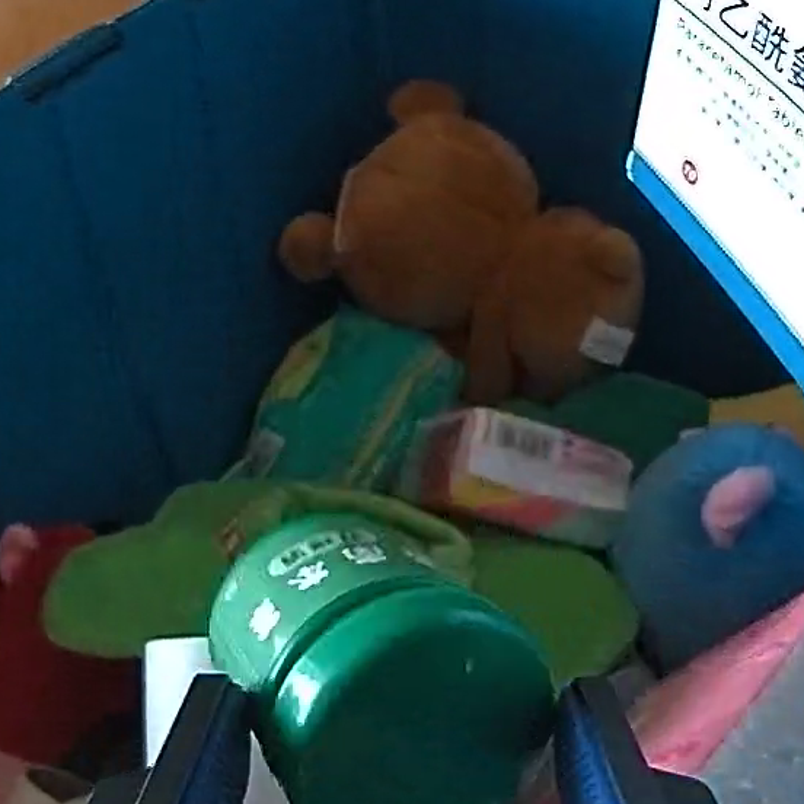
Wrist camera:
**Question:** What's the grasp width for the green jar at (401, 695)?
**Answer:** Approximately 35 millimeters.

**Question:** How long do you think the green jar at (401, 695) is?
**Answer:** Approximately 51 millimeters.

